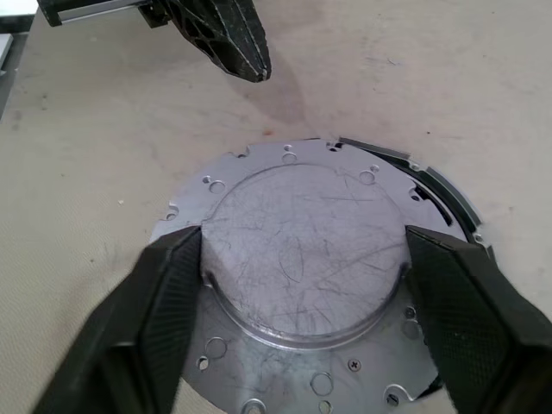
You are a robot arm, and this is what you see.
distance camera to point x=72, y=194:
6.0 inches
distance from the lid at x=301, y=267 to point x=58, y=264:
4.1 inches
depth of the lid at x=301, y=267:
3.7 inches
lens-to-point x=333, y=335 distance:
3.3 inches
